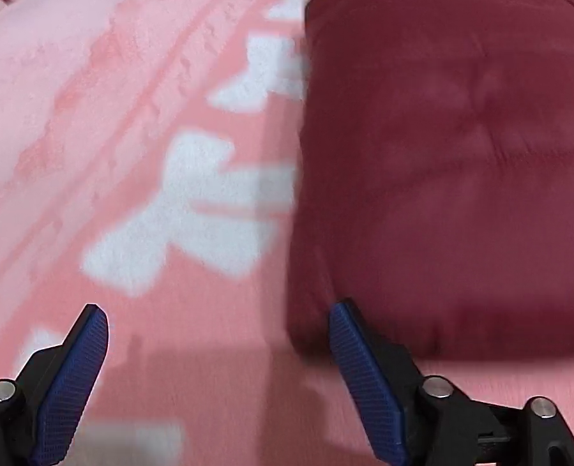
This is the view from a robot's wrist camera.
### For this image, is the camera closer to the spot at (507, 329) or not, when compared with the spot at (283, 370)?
Yes.

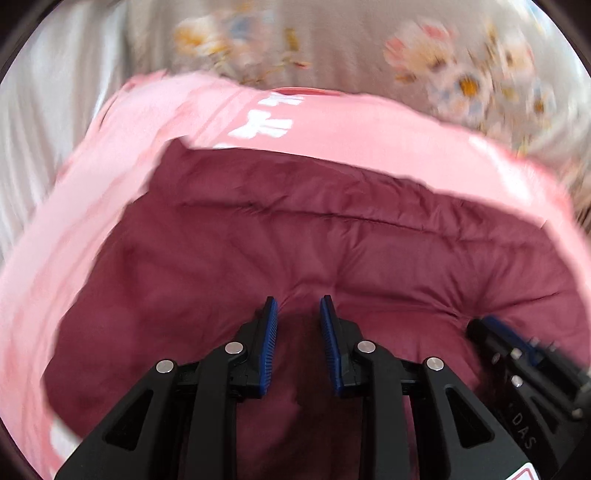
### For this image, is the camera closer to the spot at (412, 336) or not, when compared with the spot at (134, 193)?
Yes.

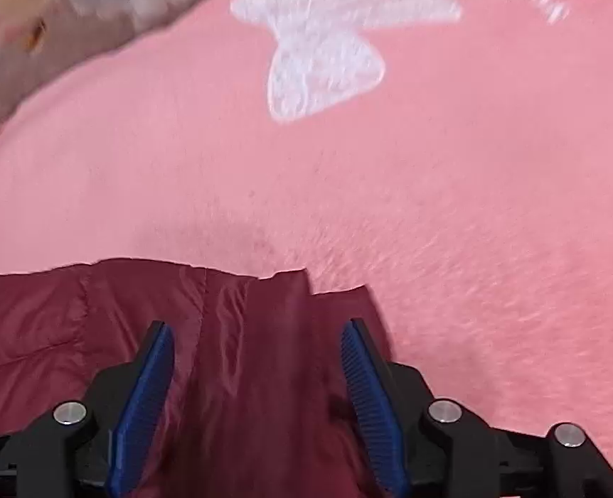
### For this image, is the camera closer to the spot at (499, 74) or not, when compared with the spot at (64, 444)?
No.

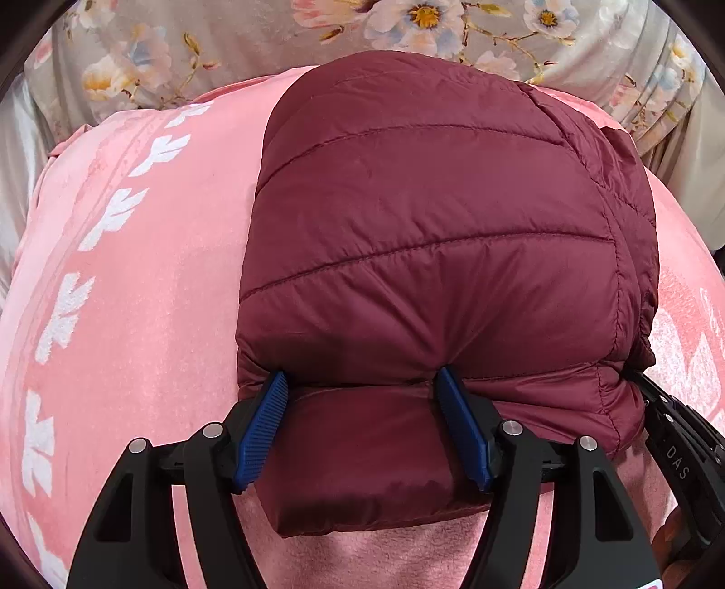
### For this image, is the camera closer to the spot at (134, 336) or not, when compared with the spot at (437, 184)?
No.

